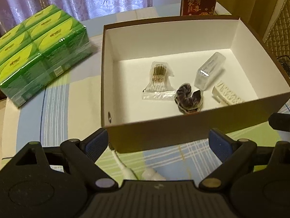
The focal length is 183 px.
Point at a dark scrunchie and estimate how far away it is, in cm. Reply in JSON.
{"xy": [189, 99], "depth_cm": 35.5}
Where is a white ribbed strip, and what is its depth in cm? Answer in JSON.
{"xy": [227, 95], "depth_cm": 34.8}
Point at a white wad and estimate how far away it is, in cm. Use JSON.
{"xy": [152, 174], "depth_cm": 27.7}
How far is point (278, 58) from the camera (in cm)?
83.0
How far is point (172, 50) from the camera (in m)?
0.47
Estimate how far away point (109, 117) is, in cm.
29.7
